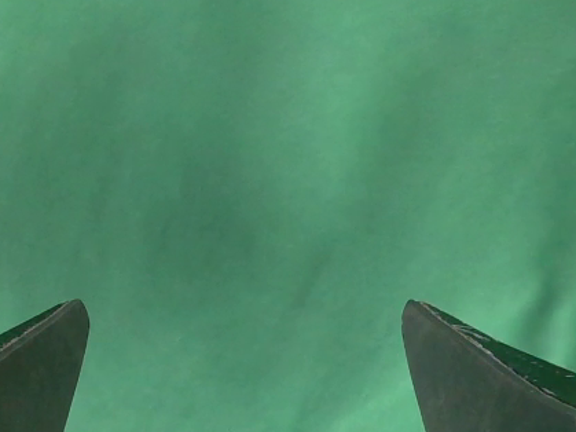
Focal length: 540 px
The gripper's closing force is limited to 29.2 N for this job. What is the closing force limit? The closing force limit is 29.2 N.
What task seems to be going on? Possibly handling a cloth; it's not clear
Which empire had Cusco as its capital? Cusco was the capital of the Inca Empire.
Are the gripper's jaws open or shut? Open, spread apart
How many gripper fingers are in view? Two gripper fingers are in view.
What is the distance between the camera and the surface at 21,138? approximately 171 mm
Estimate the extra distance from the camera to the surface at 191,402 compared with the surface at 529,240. approximately 34 mm
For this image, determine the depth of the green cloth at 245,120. approximately 169 mm
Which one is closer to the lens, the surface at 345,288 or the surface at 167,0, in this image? the surface at 167,0
